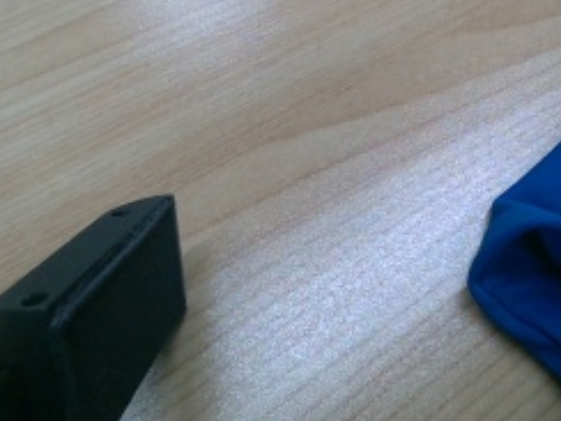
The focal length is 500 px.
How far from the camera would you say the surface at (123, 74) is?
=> 13.3 cm.
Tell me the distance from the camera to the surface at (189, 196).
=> Around 11.5 cm.
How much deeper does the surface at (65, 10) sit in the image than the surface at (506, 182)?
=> The gap is 4.1 cm.
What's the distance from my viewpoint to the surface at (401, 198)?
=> Approximately 10.8 cm.
